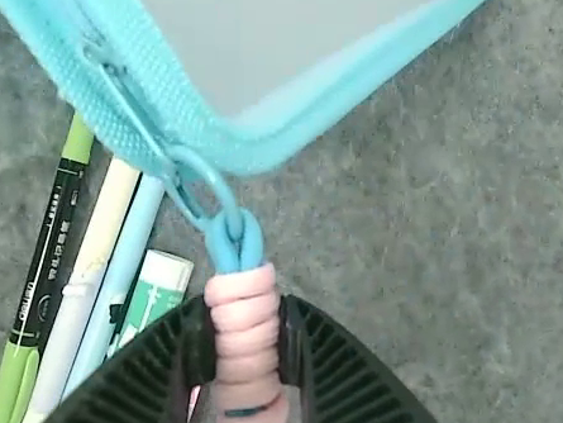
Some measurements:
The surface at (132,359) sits 0.107 meters from the camera.
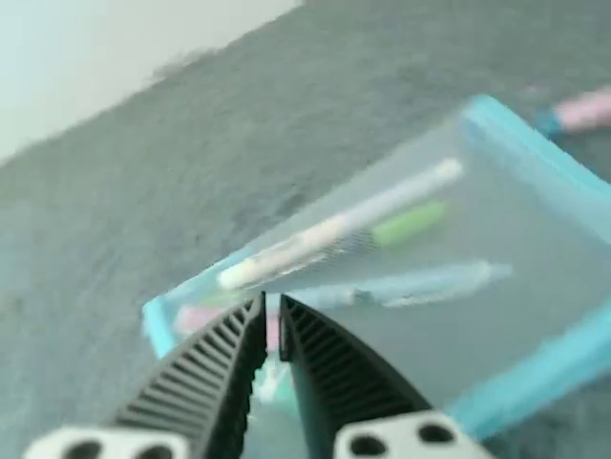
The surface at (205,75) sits 0.321 meters from the camera.
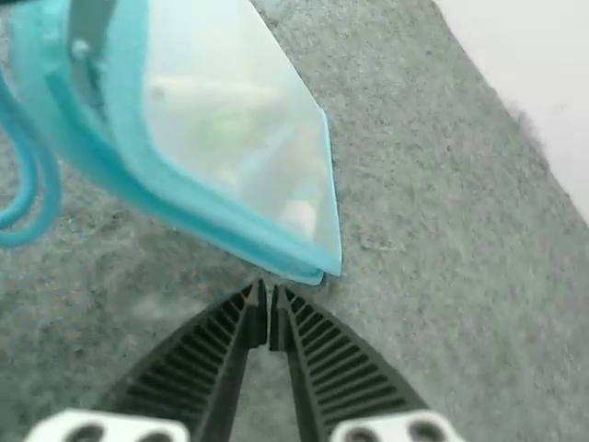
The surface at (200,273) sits 0.235 meters from the camera.
